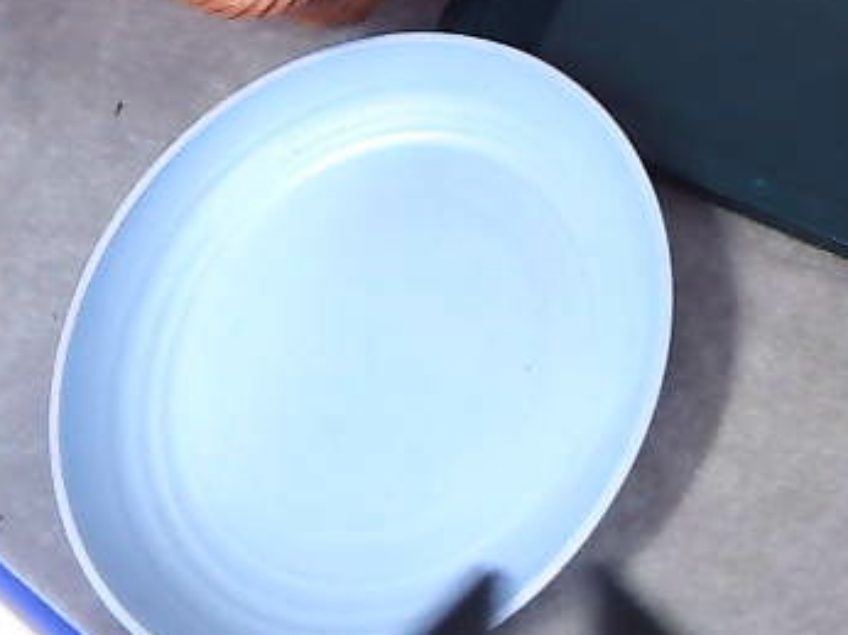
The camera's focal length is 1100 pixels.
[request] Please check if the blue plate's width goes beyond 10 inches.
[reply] No.
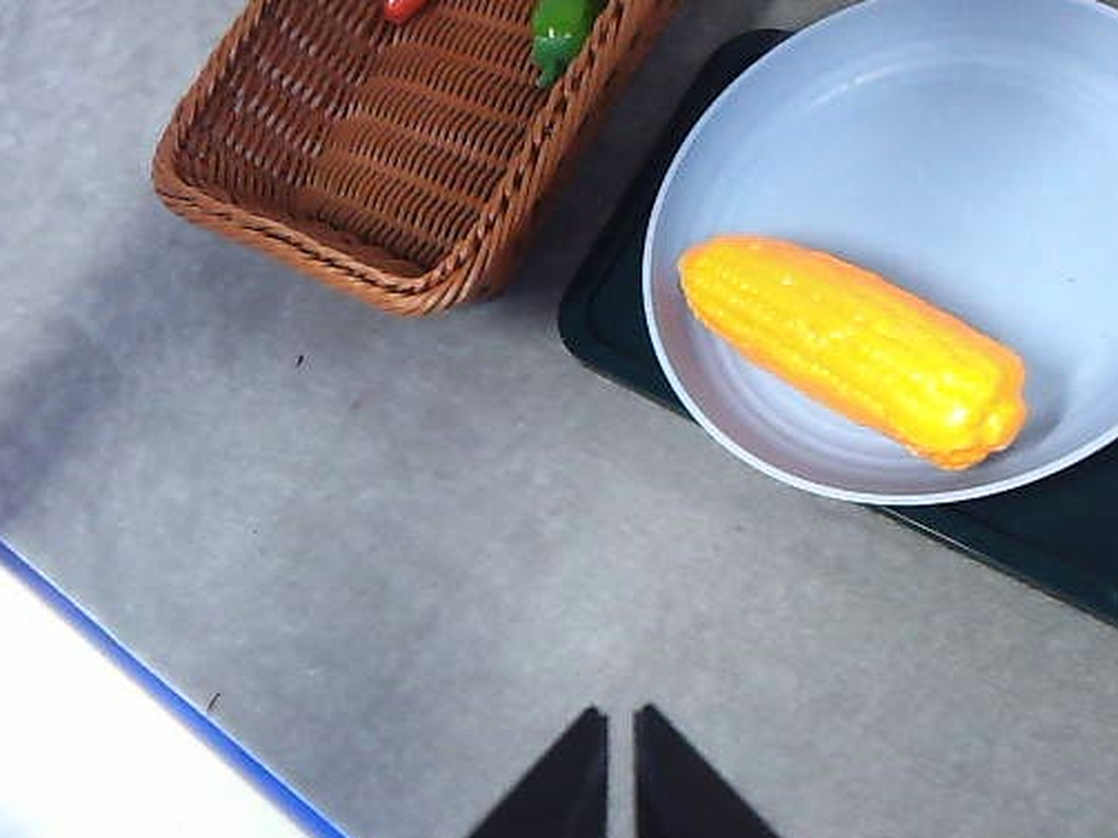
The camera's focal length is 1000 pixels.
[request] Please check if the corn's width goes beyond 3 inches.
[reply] No.
